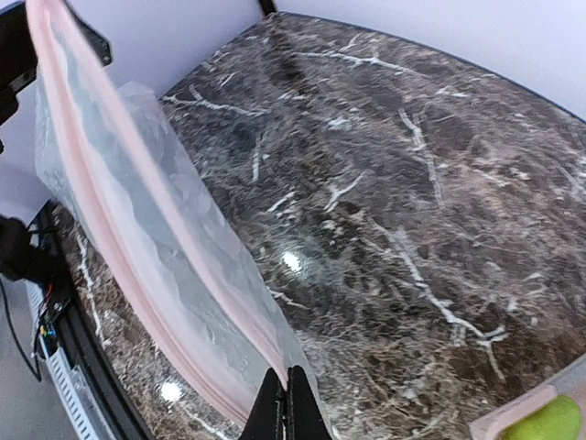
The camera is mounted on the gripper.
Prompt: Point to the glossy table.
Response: (439, 182)

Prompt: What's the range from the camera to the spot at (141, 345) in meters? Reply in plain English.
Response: The spot at (141, 345) sits 0.349 metres from the camera.

